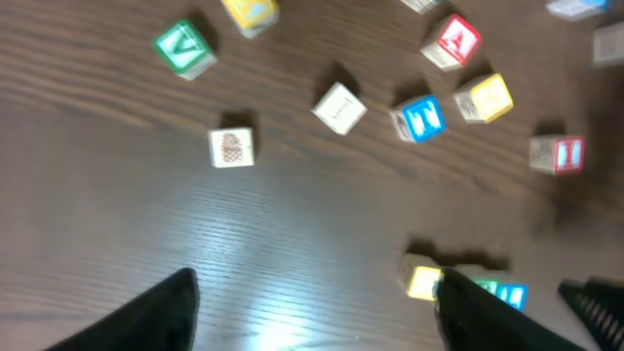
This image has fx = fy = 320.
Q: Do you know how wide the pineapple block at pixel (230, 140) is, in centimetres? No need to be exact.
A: around 3 centimetres
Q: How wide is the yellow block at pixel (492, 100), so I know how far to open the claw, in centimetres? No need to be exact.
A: around 3 centimetres
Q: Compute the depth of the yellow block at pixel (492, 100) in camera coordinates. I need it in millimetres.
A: around 271 millimetres
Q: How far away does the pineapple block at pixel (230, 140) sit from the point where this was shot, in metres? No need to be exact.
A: around 0.25 metres
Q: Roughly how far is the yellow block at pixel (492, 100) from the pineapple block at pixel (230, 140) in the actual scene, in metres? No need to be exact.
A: around 0.22 metres
